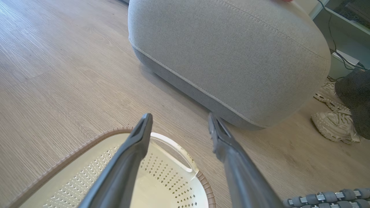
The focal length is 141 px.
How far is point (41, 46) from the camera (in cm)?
51.2
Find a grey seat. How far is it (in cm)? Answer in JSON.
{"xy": [231, 57], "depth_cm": 33.9}
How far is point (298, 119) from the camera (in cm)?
69.1
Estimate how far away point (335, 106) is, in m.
0.81
